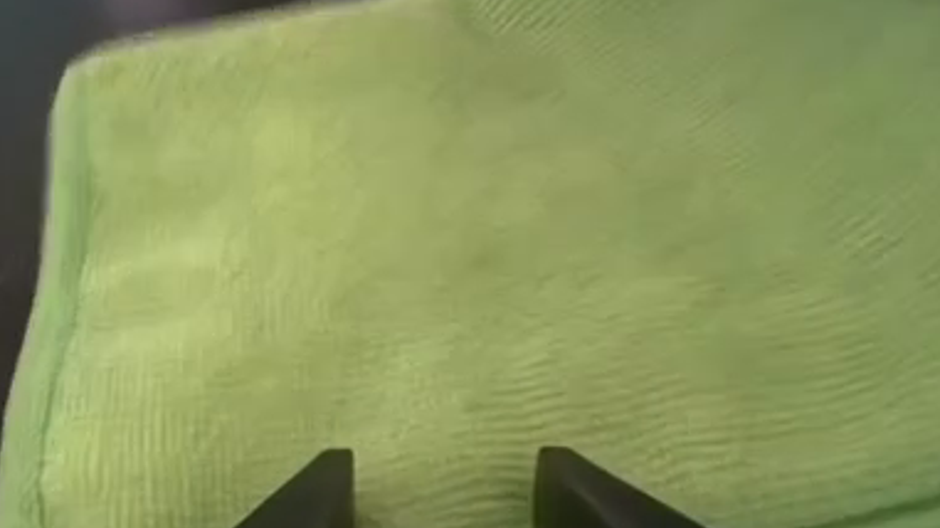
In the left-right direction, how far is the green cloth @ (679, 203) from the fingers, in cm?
5cm to the right, more or less.
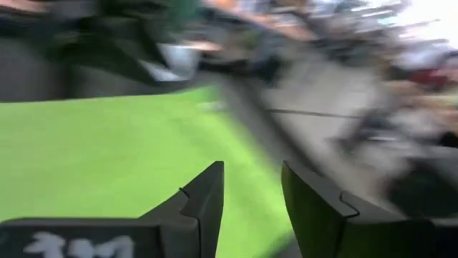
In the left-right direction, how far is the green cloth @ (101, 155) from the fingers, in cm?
16cm to the left, more or less.
